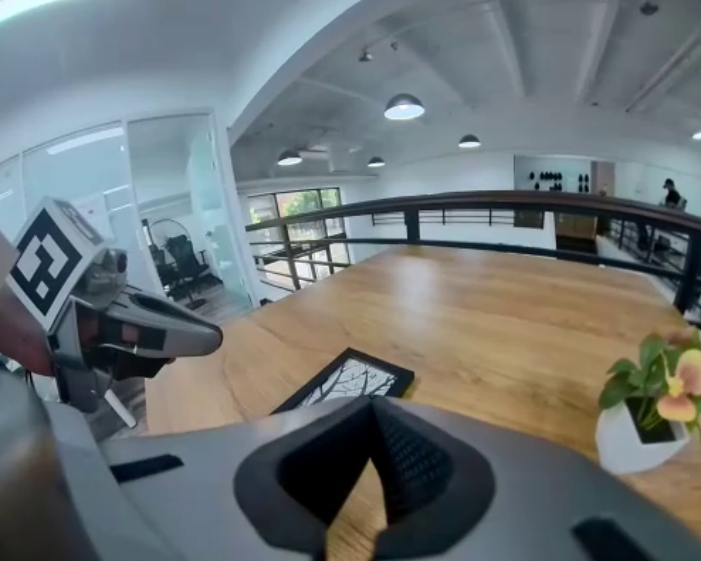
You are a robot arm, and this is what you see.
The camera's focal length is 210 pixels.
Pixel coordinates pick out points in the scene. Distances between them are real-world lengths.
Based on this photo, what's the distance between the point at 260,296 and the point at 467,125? approx. 544.4 centimetres
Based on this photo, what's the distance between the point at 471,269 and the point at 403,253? approx. 29.8 centimetres
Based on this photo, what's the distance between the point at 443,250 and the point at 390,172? approx. 588.3 centimetres
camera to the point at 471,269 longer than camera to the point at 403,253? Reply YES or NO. NO
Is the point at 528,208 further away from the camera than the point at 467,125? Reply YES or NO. NO
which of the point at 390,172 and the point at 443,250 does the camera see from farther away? the point at 390,172
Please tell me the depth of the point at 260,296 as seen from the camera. approx. 259.9 centimetres
